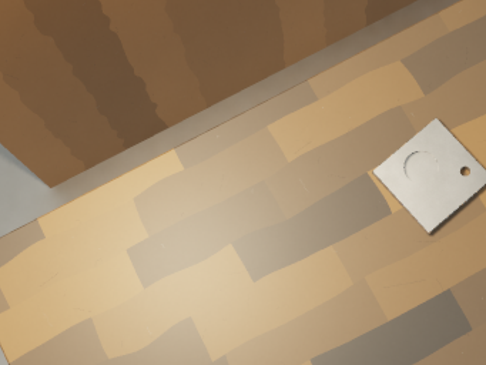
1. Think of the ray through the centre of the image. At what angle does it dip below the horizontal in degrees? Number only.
73
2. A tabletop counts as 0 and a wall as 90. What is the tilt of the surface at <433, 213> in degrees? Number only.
0
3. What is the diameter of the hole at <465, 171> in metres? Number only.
0.011
